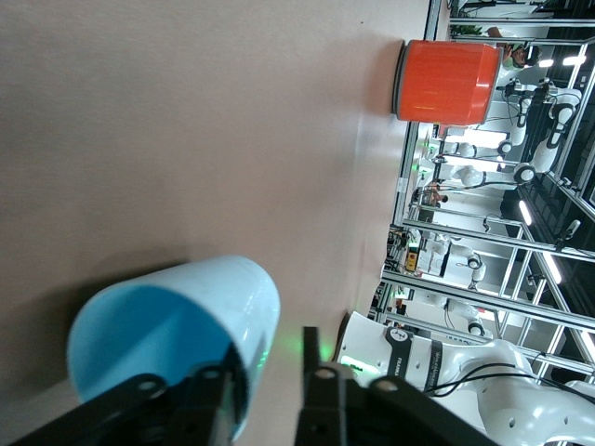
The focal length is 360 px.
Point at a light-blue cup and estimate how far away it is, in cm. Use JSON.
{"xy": [170, 321], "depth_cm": 18.3}
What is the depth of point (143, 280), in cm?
14.8
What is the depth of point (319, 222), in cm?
44.6
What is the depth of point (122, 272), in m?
0.16
